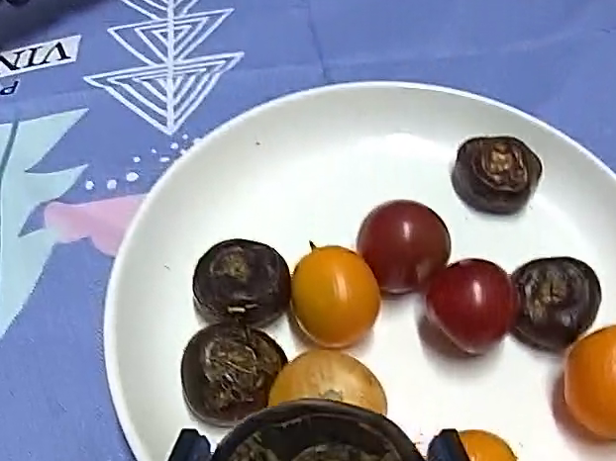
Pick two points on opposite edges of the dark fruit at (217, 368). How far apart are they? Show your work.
Actual size ≈ 3.5 cm
Opposite edges: (184, 352), (267, 393)
Size in pixels = √((267 − 184)² + (393 − 352)²) = 93 px
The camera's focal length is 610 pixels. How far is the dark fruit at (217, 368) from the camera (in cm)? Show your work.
Depth = focal length × actual size / size in pixels = 610 × 3.5 / 93 = 23.0 cm
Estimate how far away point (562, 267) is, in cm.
25.3
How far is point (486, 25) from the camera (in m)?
0.397
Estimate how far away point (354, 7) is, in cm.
41.0
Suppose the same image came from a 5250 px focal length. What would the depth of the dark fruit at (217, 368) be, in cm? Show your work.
Depth = focal length × actual size / size in pixels = 5250 × 3.5 / 93 = 197.6 cm
